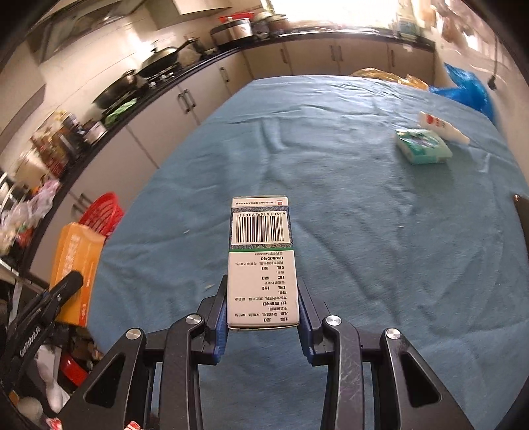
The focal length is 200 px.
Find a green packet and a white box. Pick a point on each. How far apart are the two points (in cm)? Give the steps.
Green packet: at (423, 145), depth ≈ 17.5 cm
White box: at (261, 261), depth ≈ 10.2 cm
Offset in the image plane ≈ 23.4 cm
Depth offset = 17.5 − 10.2 = 7.3 cm
Total distance = √(offset in the image plane² + depth offset²) = √(23.4² + 7.3²) = 24.5 cm
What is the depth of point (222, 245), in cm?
20.1
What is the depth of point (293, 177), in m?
0.23
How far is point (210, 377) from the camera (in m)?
0.13
